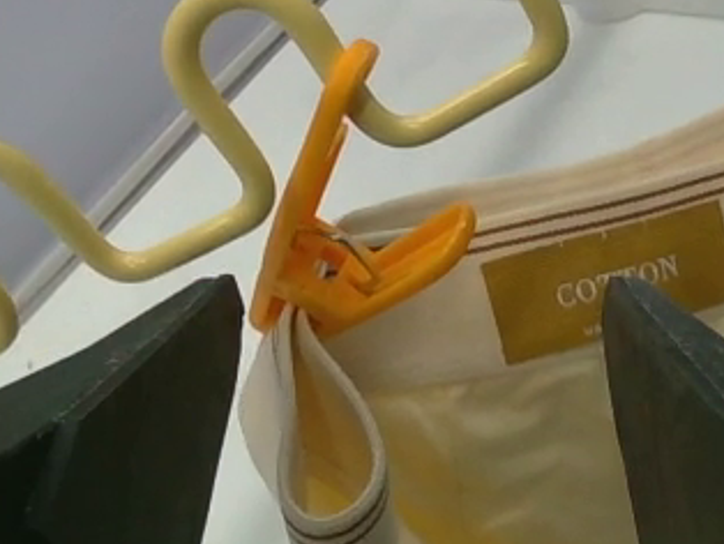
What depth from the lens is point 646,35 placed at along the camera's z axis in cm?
52.0

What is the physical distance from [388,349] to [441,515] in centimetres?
4.8

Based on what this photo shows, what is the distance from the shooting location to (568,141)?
0.492 meters

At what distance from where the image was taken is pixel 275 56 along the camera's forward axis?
69.3 cm

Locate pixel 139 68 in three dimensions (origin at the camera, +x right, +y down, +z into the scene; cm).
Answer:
(-16.2, -15.1, 67.1)

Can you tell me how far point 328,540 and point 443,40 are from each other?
50.3 cm

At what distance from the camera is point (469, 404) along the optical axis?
0.679 feet

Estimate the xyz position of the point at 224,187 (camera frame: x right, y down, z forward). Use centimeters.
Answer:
(-8.9, -5.7, 60.6)

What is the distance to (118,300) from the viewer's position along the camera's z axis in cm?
57.7

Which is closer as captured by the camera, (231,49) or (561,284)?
(561,284)

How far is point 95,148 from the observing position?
665mm

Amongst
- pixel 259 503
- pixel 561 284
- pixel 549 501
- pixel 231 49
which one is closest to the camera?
pixel 561 284

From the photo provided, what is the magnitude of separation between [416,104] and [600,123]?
5.20 inches

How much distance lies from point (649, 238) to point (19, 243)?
54.0 centimetres

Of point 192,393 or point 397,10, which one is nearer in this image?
point 192,393

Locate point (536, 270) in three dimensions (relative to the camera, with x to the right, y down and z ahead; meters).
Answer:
(0.038, 0.000, 0.195)

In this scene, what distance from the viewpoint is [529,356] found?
0.660ft

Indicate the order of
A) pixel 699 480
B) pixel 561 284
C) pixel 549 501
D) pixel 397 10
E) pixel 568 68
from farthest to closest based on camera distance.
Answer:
pixel 397 10
pixel 568 68
pixel 549 501
pixel 561 284
pixel 699 480

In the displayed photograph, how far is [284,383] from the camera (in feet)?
0.516

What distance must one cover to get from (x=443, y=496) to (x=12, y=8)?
506 millimetres

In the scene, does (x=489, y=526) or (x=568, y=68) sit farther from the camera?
(x=568, y=68)

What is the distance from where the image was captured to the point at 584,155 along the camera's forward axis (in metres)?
0.480

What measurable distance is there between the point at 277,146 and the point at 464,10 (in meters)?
0.162
